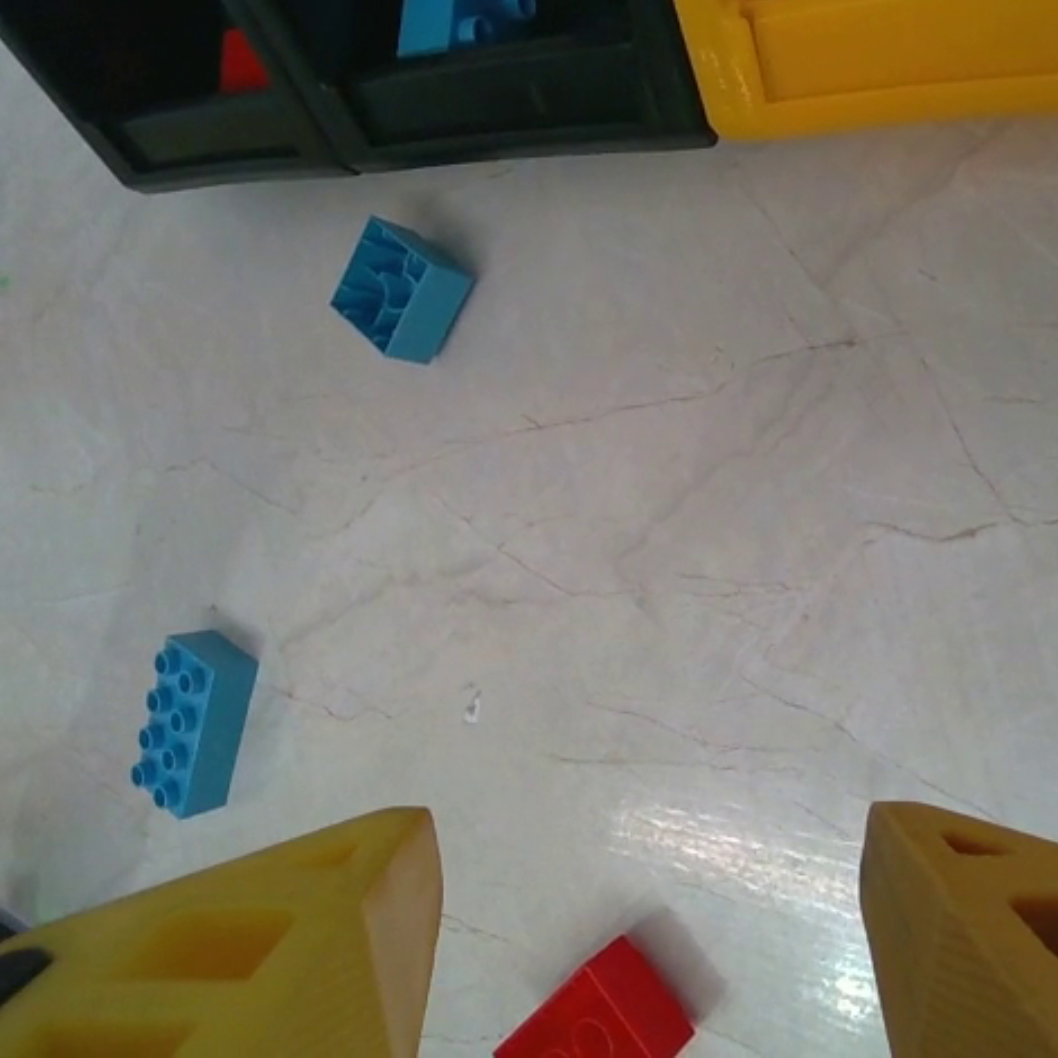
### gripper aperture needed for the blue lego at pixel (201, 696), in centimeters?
3.6 cm

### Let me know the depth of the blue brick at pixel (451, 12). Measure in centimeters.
23.7 cm

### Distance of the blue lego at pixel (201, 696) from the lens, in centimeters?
32.3 cm

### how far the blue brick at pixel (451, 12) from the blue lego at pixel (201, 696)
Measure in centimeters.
24.5 cm

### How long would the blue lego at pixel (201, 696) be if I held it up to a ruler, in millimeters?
69 mm

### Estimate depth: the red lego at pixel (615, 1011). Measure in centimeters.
22.6 cm

